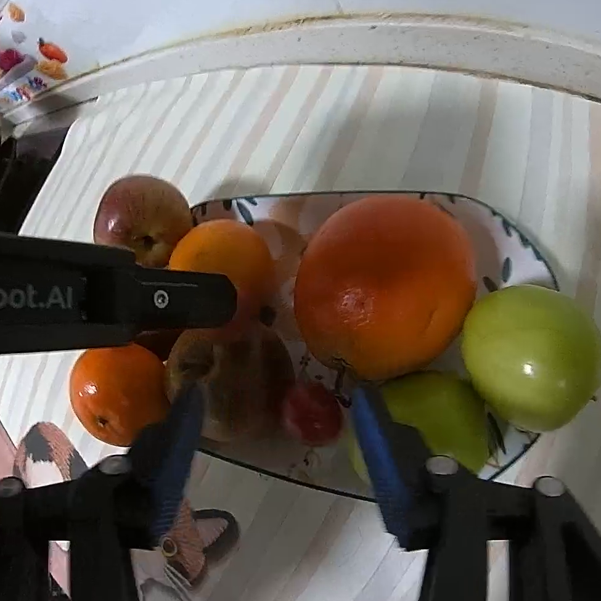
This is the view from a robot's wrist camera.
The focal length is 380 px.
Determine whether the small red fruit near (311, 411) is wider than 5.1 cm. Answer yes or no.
no
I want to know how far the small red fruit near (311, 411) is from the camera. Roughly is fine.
about 17 cm
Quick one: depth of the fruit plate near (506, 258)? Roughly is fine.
about 16 cm
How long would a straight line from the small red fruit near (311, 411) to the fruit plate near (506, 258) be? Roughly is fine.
about 12 cm
